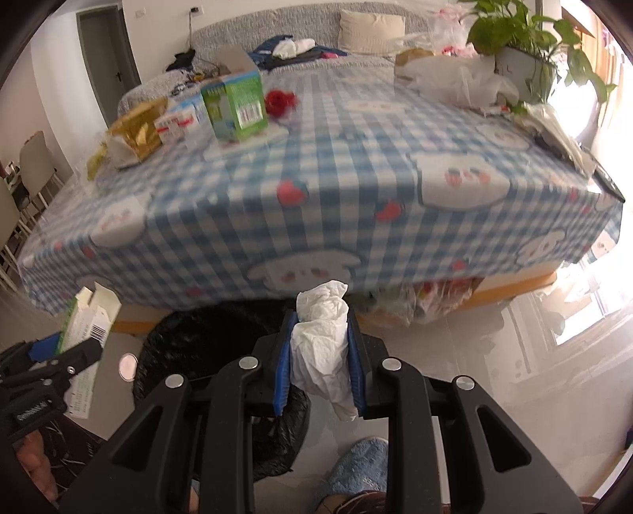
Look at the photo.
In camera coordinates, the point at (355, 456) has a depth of 35.8 cm.
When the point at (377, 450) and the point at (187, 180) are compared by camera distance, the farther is the point at (377, 450).
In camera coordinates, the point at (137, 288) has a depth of 25.9 cm.
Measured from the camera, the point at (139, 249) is 20.3 cm away.
